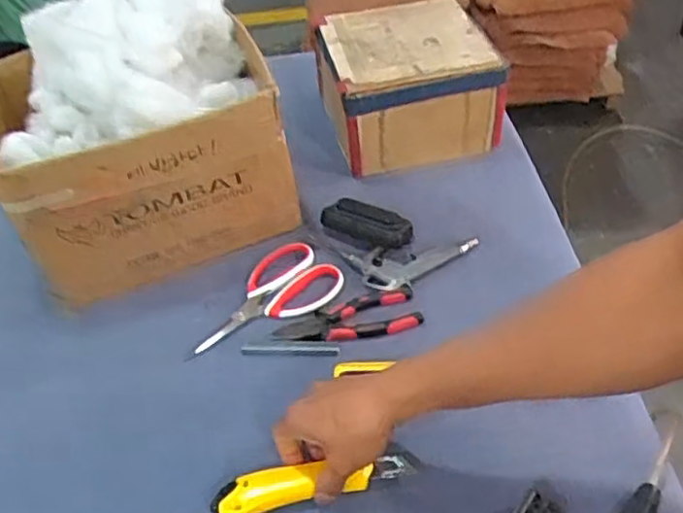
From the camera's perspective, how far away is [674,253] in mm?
378

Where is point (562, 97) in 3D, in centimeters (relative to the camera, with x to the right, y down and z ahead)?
(66.1, -47.5, 201.4)

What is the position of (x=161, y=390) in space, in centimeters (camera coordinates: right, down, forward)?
(-18.1, 13.4, 67.6)

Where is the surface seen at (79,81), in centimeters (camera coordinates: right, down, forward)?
(-27.2, -18.2, 69.8)

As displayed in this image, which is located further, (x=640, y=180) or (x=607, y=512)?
(x=640, y=180)

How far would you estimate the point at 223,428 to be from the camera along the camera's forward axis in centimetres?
64.1

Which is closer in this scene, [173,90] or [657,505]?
[657,505]

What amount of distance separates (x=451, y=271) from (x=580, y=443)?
0.780 feet

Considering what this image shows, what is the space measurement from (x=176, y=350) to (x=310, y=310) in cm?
14.8

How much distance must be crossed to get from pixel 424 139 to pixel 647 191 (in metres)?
1.26

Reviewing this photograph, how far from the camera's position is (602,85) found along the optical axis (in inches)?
79.62

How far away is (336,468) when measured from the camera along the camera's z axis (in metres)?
0.52

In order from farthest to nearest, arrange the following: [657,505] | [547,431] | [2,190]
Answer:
[2,190] → [547,431] → [657,505]

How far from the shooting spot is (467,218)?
812mm

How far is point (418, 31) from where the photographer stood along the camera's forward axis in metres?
0.87

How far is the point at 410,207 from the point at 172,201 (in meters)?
0.29

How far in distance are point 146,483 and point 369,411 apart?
0.25 m

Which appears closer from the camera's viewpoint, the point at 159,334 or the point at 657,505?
the point at 657,505

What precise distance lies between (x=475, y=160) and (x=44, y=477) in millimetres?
635

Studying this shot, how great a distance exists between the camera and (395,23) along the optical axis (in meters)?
0.90

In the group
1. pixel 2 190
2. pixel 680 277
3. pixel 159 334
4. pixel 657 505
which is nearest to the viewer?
pixel 680 277

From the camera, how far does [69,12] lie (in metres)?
0.71

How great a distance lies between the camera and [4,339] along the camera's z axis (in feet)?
2.46
